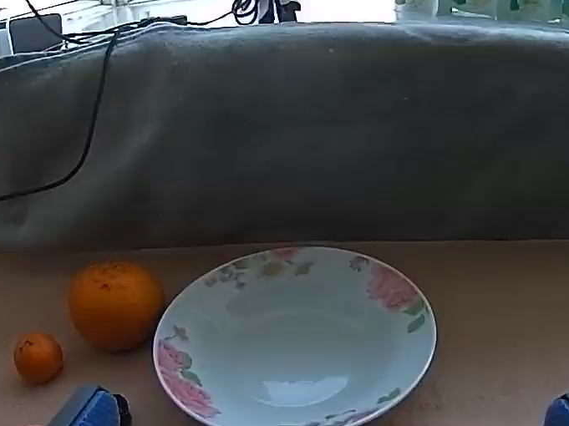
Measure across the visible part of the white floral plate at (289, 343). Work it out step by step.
Real size ≈ 17.8 cm
Edges: (154, 343), (434, 343)
Size in pixels = 434 - 154 = 280 px
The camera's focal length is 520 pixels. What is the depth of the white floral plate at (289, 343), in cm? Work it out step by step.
Distance = focal length · real size / size in pixels = 520 · 17.8 / 280 = 33.1 cm
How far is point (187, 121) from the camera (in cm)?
36.4
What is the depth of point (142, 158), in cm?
37.7
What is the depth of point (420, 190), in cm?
40.2
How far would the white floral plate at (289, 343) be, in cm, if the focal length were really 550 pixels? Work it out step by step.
Distance = focal length · real size / size in pixels = 550 · 17.8 / 280 = 35.0 cm
